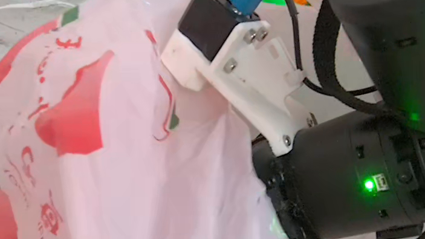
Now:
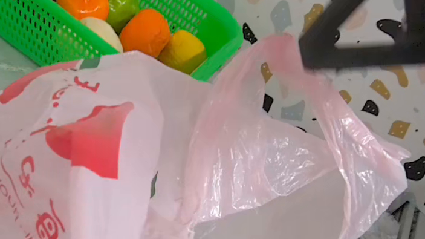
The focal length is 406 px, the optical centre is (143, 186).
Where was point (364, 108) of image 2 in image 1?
out of view
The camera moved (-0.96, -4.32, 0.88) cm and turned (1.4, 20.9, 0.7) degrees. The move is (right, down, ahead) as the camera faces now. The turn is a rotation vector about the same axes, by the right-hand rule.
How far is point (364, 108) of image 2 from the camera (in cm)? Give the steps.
In image 1: out of view, so can't triangulate
Depth ≈ 61.5 cm
